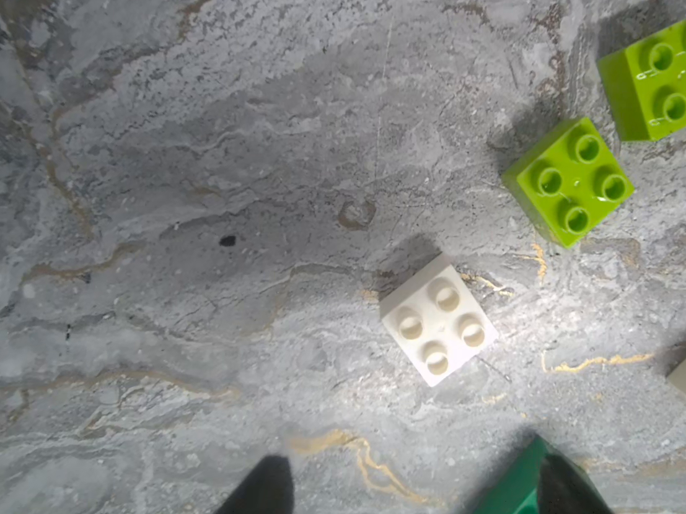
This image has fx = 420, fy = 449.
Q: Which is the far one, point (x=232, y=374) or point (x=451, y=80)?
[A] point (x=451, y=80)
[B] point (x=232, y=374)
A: B
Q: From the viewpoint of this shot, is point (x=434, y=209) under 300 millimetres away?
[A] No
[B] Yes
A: B
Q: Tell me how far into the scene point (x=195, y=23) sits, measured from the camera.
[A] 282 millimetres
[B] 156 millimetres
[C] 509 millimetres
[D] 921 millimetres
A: B
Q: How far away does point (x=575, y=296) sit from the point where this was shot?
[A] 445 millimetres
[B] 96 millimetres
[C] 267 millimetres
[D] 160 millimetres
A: D
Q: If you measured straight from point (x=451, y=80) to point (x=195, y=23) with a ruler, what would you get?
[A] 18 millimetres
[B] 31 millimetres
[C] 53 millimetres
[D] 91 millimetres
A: D
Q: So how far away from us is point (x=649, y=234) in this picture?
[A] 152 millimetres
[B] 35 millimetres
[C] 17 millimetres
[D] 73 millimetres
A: A
